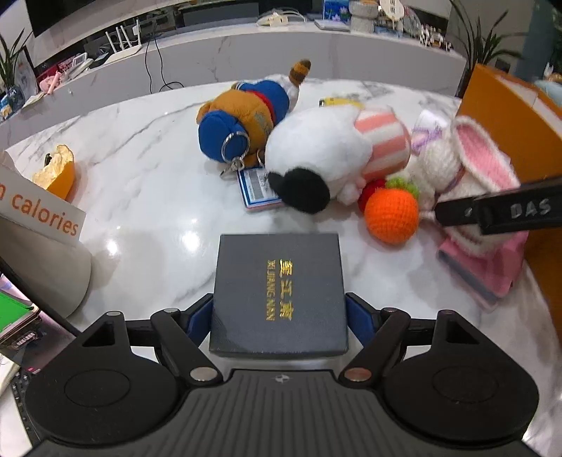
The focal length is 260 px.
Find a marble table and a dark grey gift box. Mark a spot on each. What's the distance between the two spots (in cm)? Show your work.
Marble table: pixel (148, 197), depth ~ 22.7 cm
Dark grey gift box: pixel (279, 291), depth ~ 13.3 cm
Gap in the image plane ~ 14.4 cm
Depth gap = 22.7 - 13.3 = 9.4 cm
Total distance = sqrt(gap in the image plane**2 + depth gap**2) = sqrt(14.4**2 + 9.4**2) = 17.2 cm
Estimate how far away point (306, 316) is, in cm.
12.7
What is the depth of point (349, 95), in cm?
32.8
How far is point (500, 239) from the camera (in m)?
0.129
